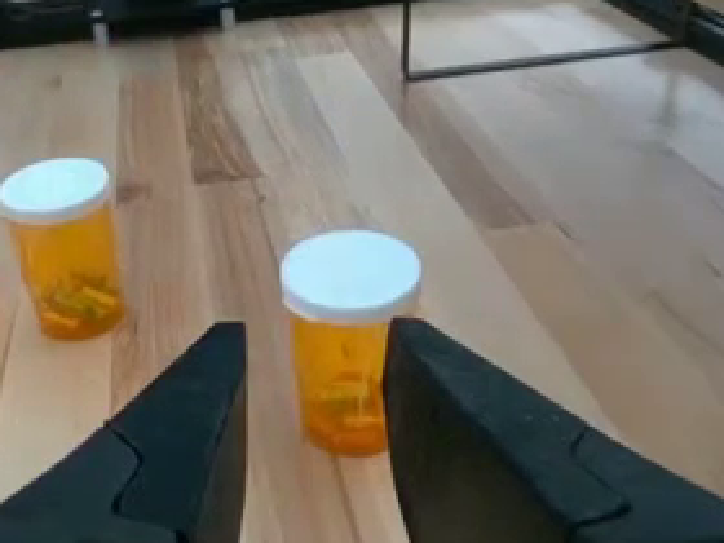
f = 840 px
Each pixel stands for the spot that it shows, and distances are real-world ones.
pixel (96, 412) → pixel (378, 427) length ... 107 mm
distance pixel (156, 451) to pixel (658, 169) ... 438 mm
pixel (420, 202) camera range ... 440 mm
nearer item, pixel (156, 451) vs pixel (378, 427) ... pixel (156, 451)
